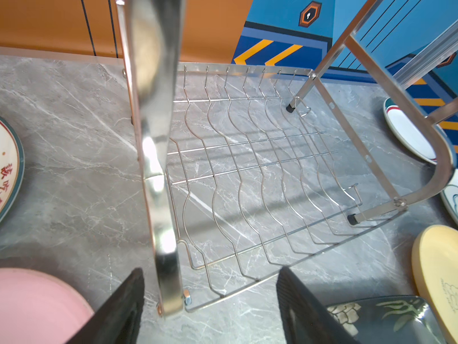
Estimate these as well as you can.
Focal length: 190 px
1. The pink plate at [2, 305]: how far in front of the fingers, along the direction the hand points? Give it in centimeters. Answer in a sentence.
Along where the gripper points, the separation between its tips and the pink plate at [2, 305] is 4.4 centimeters.
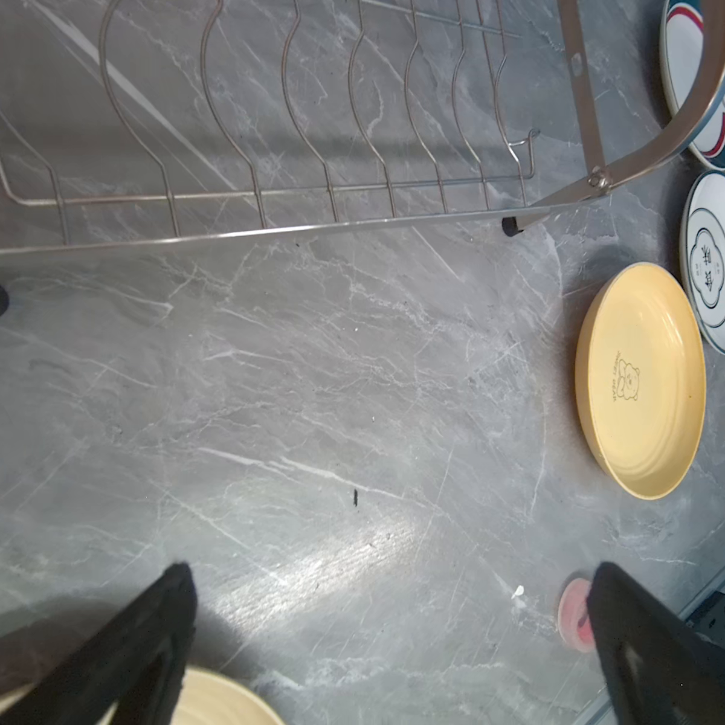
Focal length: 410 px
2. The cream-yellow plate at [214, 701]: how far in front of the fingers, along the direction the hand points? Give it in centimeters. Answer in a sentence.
Along where the gripper points, the separation between its tips and the cream-yellow plate at [214, 701] is 4.1 centimeters.
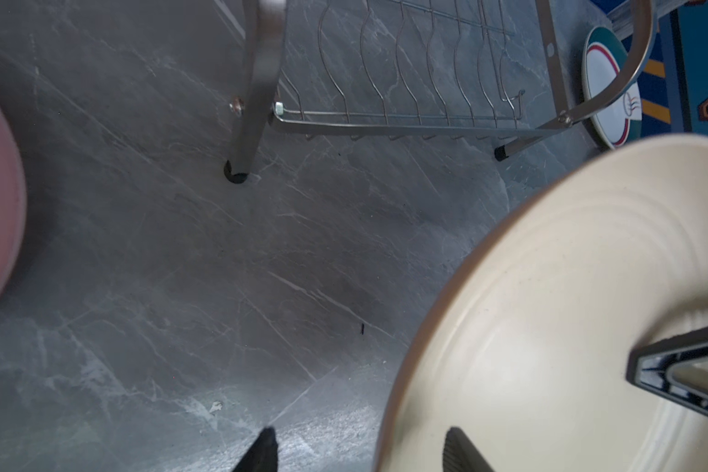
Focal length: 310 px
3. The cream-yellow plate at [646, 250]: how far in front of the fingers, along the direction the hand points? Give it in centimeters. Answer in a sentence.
Along where the gripper points, the separation between its tips and the cream-yellow plate at [646, 250] is 5.2 centimeters.
